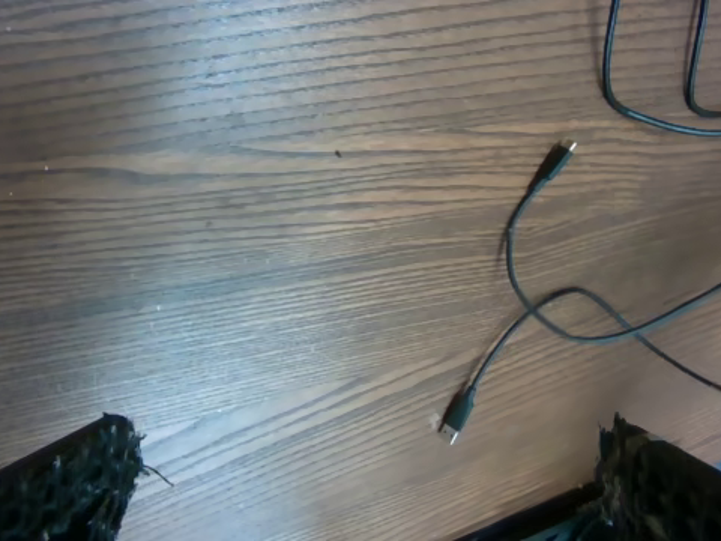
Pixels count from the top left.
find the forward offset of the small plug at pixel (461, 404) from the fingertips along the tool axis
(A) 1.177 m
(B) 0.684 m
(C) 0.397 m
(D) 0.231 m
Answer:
(D) 0.231 m
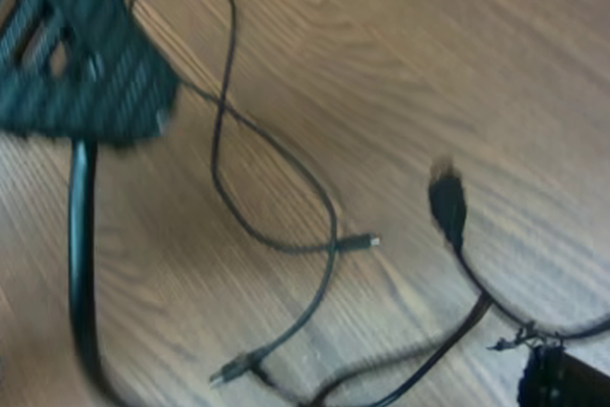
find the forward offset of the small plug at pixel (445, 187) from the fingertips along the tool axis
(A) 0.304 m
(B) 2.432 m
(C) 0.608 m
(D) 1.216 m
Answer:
(A) 0.304 m
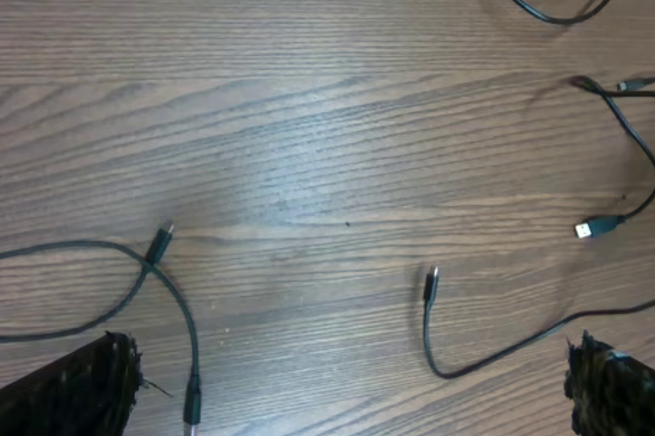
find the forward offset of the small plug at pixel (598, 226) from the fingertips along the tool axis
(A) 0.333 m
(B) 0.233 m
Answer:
(A) 0.333 m
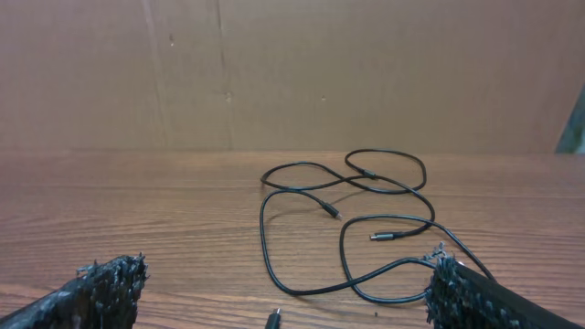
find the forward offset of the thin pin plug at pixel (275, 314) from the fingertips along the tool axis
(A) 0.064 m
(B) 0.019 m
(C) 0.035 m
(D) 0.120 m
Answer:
(D) 0.120 m
